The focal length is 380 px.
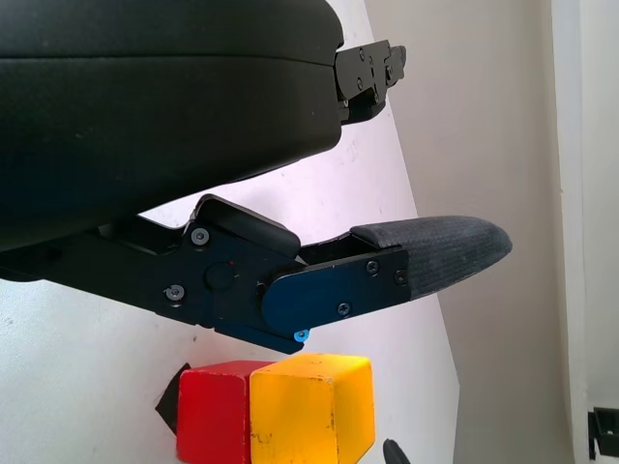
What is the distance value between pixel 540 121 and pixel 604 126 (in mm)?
79

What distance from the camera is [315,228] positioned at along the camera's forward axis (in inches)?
14.12

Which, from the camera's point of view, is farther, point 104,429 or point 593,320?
point 593,320

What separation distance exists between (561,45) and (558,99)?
0.061 metres

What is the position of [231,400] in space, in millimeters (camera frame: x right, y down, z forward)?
(-38, 85, 187)

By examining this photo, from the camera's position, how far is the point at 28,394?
14.3 cm

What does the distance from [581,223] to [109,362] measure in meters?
0.587

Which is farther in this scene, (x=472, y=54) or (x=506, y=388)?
(x=506, y=388)

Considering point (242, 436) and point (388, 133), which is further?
point (388, 133)

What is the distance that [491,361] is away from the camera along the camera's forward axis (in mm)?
750

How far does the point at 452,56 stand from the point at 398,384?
1.530ft

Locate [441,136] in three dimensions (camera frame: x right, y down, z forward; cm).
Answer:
(21.0, -14.5, 59.6)

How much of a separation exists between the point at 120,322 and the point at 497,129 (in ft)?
1.847

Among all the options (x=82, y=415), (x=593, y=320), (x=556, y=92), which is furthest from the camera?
(x=593, y=320)

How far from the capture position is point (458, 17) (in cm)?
51.4

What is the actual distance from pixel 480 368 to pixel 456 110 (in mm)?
522

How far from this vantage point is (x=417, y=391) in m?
0.571

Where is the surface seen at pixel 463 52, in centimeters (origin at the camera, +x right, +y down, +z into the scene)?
(21.8, -24.8, 52.9)

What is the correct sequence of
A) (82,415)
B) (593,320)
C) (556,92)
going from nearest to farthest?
(82,415)
(556,92)
(593,320)

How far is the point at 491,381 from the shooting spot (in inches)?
30.42

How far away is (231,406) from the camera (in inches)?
7.33

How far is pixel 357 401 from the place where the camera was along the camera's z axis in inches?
7.34

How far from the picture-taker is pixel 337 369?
0.603 ft
